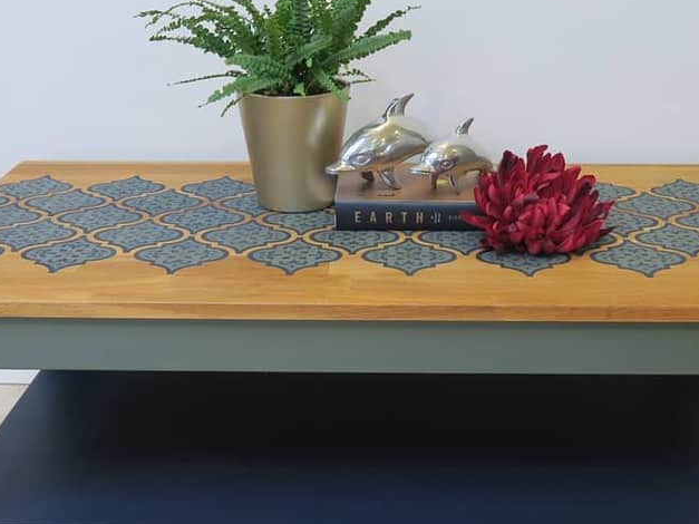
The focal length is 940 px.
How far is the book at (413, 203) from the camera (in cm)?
129.7
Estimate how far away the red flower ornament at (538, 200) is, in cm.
121.4
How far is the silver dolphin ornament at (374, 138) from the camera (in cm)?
130.5
